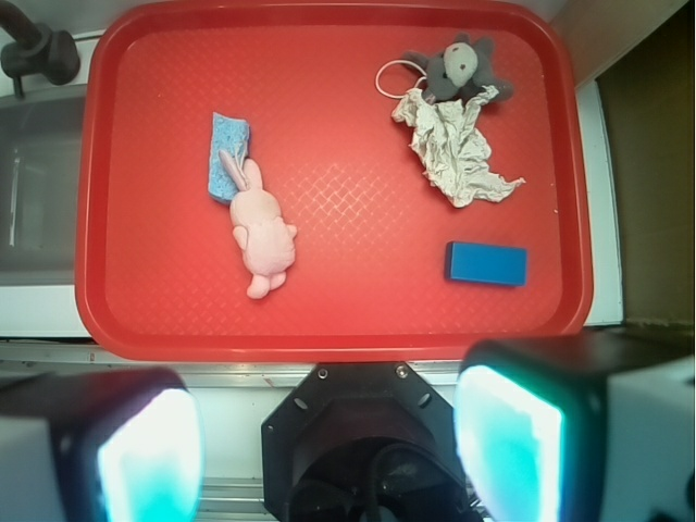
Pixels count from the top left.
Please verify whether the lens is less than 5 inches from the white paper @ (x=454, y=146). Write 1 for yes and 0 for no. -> 0
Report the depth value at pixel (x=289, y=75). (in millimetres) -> 296 millimetres
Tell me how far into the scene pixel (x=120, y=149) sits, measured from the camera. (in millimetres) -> 292 millimetres
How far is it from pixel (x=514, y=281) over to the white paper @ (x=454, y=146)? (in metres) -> 0.114 metres
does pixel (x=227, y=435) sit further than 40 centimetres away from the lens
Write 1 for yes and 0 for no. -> 0
